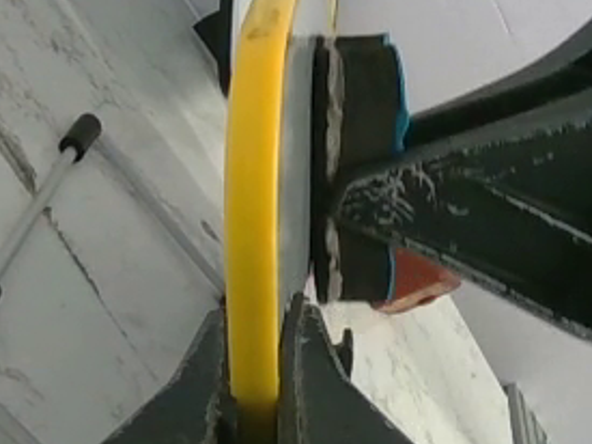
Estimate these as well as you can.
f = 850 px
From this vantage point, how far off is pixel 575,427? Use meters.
0.948 meters
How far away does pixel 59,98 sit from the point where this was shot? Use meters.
0.339 meters
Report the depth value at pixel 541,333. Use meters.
0.911 meters
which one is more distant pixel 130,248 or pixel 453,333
pixel 453,333
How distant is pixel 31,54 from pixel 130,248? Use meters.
0.087 meters
